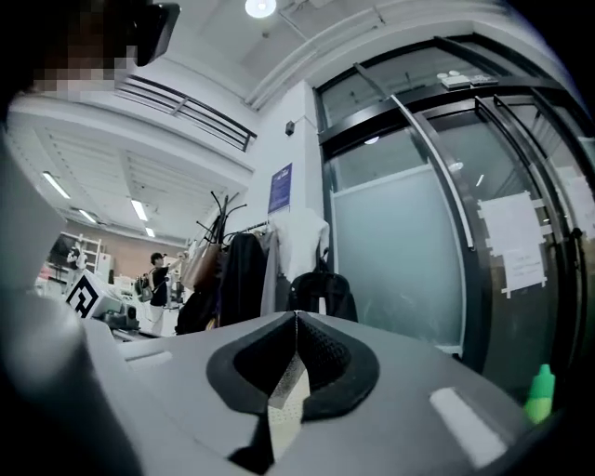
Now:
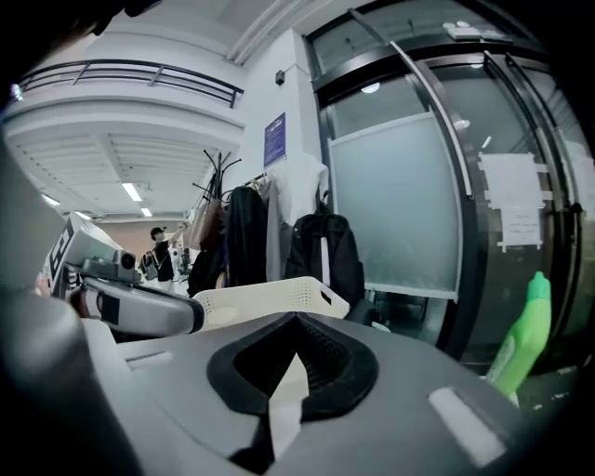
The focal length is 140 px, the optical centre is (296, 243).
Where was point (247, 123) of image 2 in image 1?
[257, 167]
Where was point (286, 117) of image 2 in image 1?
[293, 168]
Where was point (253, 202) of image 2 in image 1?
[253, 250]
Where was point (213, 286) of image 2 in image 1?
[202, 330]
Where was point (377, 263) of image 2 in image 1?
[378, 319]
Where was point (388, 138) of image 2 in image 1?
[388, 192]
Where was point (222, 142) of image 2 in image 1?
[231, 183]
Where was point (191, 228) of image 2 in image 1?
[189, 266]
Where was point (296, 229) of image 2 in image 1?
[293, 288]
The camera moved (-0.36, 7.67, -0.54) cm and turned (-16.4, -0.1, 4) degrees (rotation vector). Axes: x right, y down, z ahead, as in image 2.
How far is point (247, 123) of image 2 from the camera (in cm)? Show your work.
Match in image 1: (257, 167)
Lens distortion: too large to triangulate
Estimated depth ≈ 143.5 cm
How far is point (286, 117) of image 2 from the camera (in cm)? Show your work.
Match in image 1: (293, 168)
Lens distortion: too large to triangulate
Estimated depth ≈ 95.3 cm
